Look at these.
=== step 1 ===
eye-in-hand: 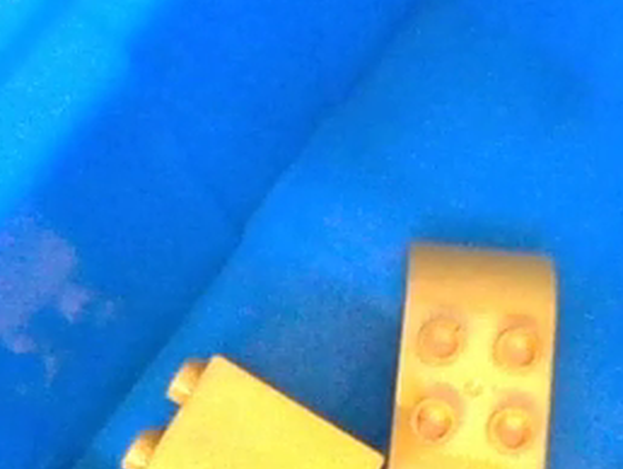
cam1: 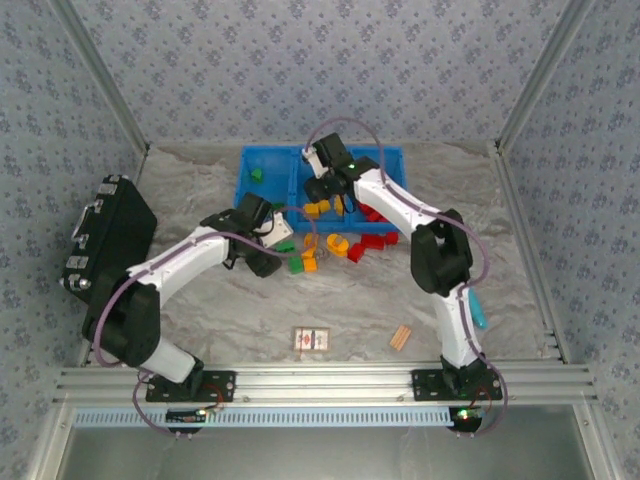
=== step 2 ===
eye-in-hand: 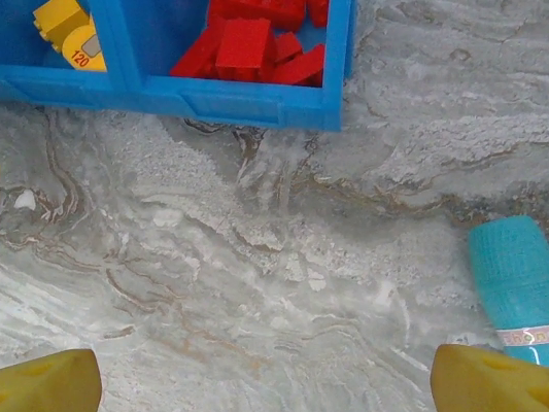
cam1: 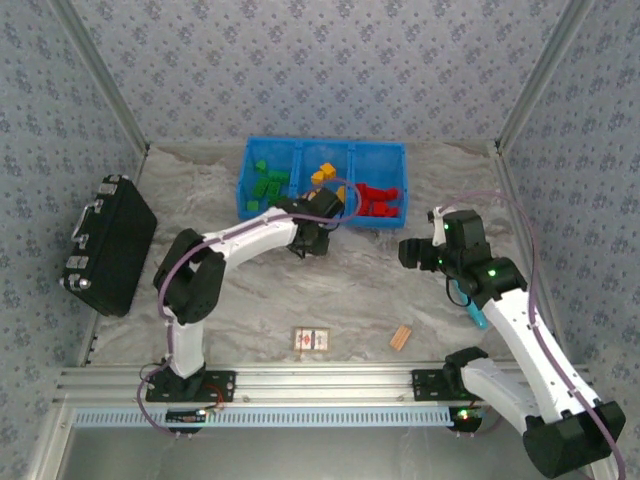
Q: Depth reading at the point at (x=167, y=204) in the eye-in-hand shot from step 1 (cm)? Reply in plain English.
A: 16.3cm.
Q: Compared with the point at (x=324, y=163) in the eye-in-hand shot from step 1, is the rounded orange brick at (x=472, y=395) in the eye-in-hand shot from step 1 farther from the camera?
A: nope
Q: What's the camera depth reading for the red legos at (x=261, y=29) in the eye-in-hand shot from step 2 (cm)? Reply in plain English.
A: Looks like 27.3cm.
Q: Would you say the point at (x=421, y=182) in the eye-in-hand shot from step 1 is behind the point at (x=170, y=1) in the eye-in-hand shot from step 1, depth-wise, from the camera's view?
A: yep
